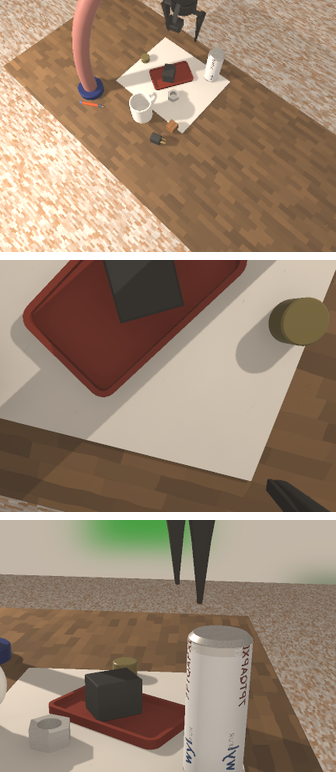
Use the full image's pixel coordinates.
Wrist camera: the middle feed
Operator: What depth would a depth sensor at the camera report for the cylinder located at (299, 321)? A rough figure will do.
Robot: 217 mm.
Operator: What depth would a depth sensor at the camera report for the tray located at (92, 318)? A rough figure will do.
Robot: 216 mm.
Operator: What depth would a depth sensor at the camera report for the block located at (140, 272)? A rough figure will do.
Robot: 172 mm.
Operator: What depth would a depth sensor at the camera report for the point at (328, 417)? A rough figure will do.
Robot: 266 mm.
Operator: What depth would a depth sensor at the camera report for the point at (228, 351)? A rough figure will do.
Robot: 239 mm.
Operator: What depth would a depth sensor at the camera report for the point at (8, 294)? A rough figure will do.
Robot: 207 mm.
